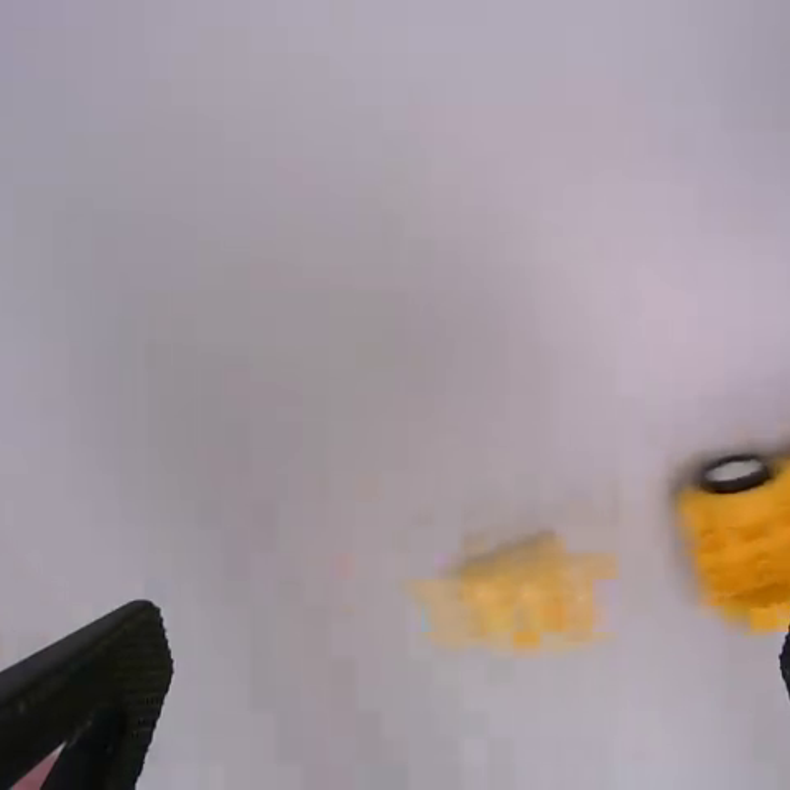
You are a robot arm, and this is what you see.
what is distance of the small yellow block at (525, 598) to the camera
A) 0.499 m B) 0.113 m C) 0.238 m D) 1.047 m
C) 0.238 m
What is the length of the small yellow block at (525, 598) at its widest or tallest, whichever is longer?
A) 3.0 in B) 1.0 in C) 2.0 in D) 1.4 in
A) 3.0 in
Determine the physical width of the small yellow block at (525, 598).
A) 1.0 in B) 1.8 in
B) 1.8 in
